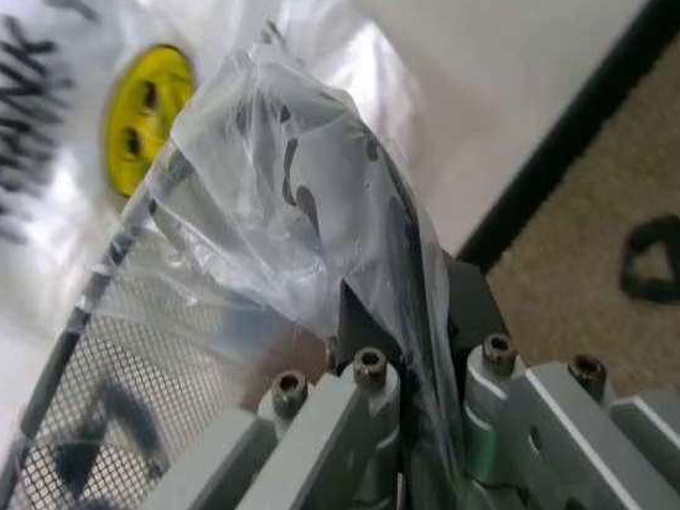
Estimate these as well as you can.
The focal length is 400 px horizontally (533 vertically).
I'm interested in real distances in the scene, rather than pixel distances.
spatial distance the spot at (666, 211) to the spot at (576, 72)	13 cm.
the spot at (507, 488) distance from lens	9 cm.
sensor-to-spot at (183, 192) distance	18 cm.
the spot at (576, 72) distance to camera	40 cm.
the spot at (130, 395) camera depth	21 cm.
